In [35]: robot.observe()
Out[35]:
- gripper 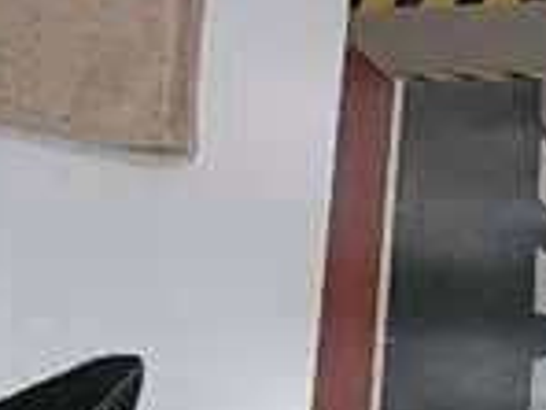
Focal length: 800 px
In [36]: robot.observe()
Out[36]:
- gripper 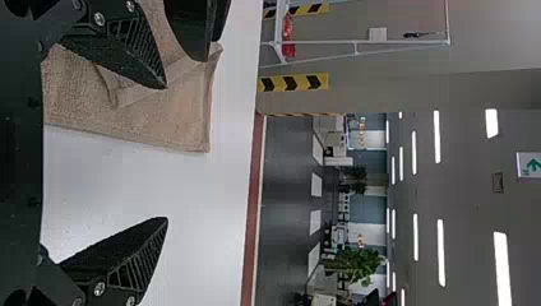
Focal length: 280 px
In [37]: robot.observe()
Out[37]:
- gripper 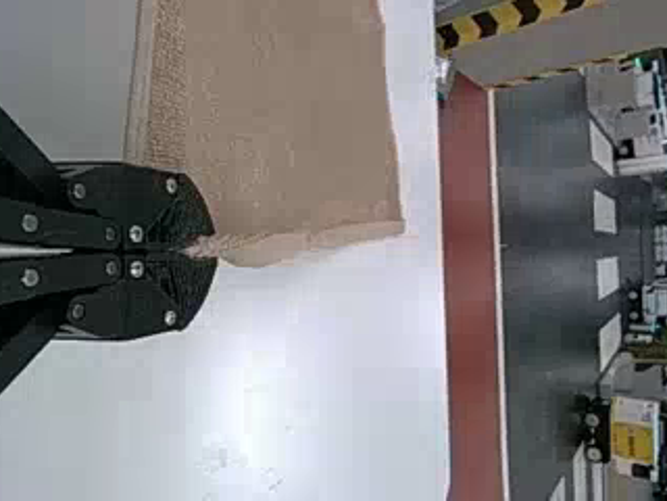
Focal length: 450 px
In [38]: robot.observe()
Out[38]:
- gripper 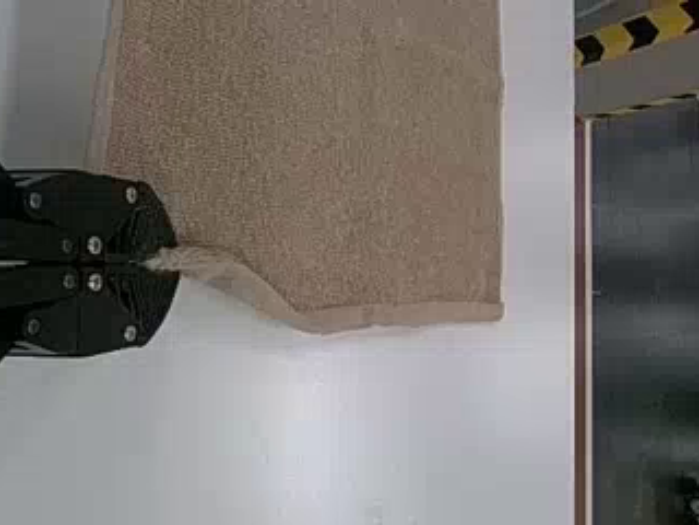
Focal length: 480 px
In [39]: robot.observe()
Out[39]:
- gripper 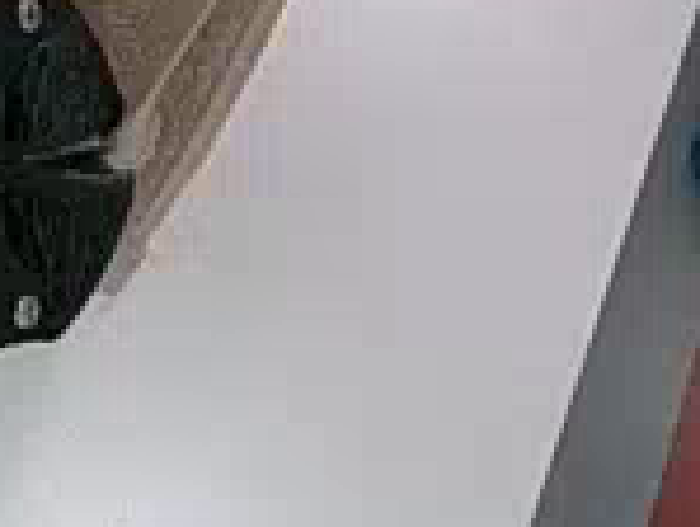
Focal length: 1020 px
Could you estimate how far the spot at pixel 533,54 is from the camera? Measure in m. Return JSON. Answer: {"value_m": 0.41}
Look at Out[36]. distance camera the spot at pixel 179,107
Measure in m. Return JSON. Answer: {"value_m": 0.33}
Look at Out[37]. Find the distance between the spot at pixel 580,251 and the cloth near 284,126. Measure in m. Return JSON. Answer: {"value_m": 5.41}
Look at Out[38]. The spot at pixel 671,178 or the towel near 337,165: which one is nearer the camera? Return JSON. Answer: {"value": "towel near 337,165"}
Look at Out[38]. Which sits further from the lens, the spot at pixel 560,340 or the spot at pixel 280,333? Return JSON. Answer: {"value": "spot at pixel 560,340"}
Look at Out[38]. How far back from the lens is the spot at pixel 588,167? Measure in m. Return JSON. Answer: {"value_m": 2.86}
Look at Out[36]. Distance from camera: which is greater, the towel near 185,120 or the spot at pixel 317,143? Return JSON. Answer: {"value": "spot at pixel 317,143"}
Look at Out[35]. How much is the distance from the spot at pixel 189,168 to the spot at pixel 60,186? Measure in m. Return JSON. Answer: {"value_m": 0.09}
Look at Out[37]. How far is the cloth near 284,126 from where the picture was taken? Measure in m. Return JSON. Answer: {"value_m": 0.34}
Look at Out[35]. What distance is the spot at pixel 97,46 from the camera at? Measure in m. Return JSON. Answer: {"value_m": 0.34}
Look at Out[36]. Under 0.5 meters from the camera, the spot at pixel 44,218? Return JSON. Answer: {"value": true}
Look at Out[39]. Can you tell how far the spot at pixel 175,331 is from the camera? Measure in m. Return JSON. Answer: {"value_m": 0.31}
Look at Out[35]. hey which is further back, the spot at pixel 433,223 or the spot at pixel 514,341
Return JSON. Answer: {"value": "spot at pixel 514,341"}
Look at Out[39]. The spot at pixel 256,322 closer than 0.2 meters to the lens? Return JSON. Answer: {"value": false}
